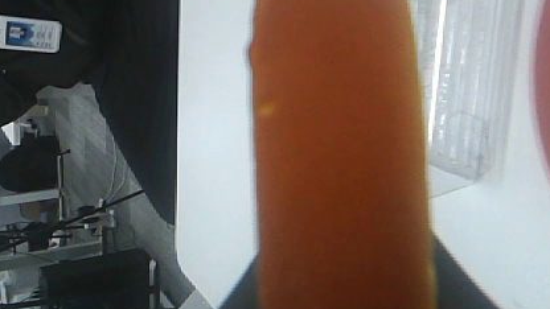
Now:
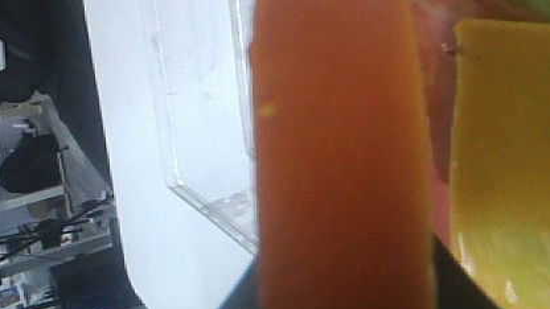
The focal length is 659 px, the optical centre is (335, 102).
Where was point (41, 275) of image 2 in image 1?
[26, 275]
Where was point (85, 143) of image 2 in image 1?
[123, 138]
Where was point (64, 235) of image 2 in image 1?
[52, 239]
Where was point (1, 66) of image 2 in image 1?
[55, 49]
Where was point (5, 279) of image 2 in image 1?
out of view
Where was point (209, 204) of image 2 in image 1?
hidden
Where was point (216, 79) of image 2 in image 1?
hidden
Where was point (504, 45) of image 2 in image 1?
out of view
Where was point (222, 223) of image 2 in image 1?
hidden
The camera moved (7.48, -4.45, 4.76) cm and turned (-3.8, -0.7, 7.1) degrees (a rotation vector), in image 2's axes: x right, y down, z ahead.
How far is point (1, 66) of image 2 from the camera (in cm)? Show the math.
Match in image 1: (55, 49)
Lens distortion: small
Without the rotation = (55, 49) rotated by (3.8, 0.7, -7.1) degrees = (56, 40)
Disparity in x = 56 - 1 = 55 px
Pixels from centre = 56 - 335 = -279 px
Depth = (focal length × move right - pixels from centre × move ahead) / disparity = (659 × 7.48 - (-279) × 4.76) / 55 = (4929.32 - (-1328.04)) / 55 = 6257.36 / 55 = 113.8 cm
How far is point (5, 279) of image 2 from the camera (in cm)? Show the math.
Match in image 1: out of view, so can't triangulate
Depth ≈ 290.6 cm
